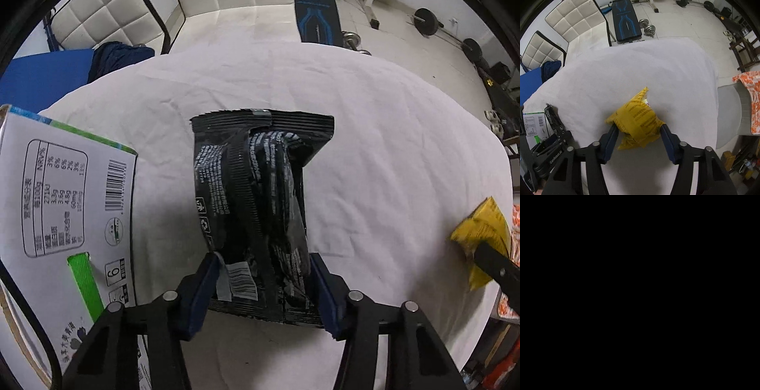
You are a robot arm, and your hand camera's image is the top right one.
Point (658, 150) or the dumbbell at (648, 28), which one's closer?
It's point (658, 150).
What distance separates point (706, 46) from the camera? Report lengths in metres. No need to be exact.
0.78 metres or so.
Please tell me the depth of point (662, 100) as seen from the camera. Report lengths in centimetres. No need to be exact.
Maybe 14 centimetres.
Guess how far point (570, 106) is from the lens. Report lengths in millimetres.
Roughly 153 millimetres from the viewpoint.
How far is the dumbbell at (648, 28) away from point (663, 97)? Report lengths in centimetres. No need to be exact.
roughly 102 centimetres
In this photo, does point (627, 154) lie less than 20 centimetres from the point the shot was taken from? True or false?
True
